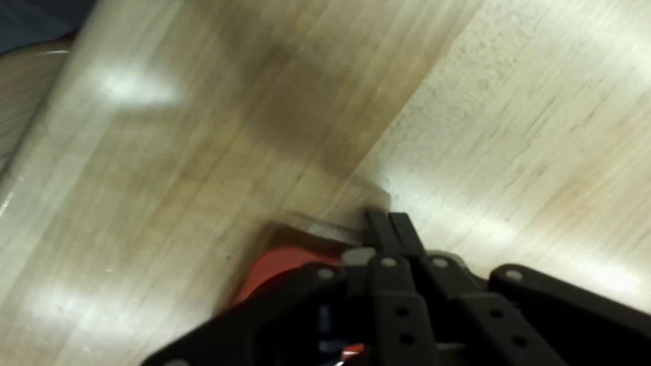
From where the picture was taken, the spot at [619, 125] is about 18.4 centimetres away.
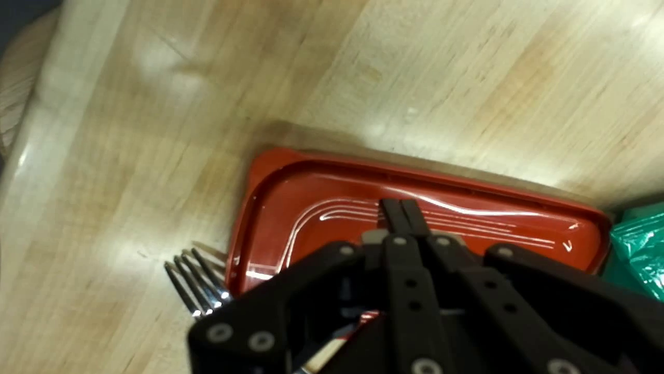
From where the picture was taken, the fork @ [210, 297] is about 21.1 centimetres away.
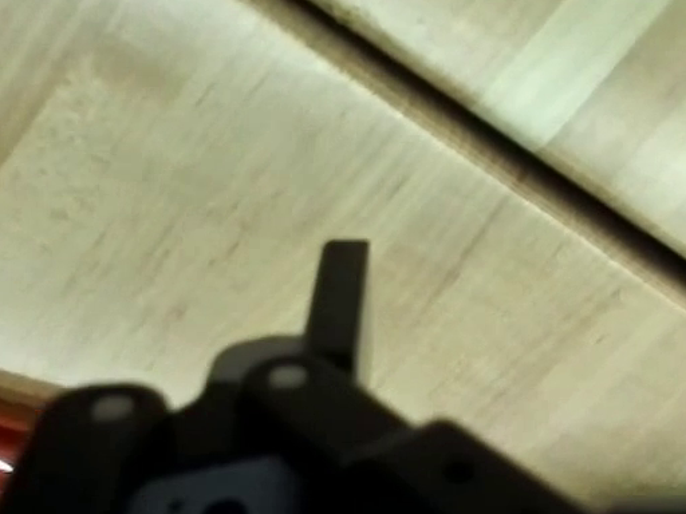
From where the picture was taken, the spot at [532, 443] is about 34.8 centimetres away.
